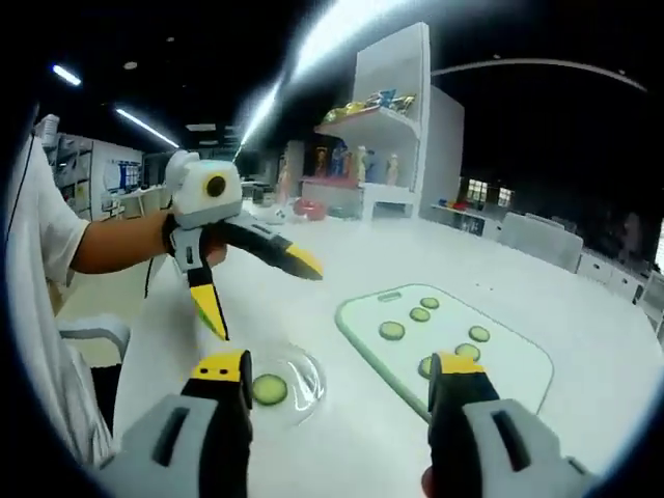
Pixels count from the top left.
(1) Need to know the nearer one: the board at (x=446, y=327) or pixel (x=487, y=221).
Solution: the board at (x=446, y=327)
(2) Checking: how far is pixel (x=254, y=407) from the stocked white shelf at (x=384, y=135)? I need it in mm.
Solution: 1314 millimeters
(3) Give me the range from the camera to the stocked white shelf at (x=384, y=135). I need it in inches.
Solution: 44.6 inches
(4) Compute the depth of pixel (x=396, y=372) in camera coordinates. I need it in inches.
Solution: 7.2 inches
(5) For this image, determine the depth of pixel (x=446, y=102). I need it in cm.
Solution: 256.4 centimeters
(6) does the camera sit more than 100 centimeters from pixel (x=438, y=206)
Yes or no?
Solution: yes
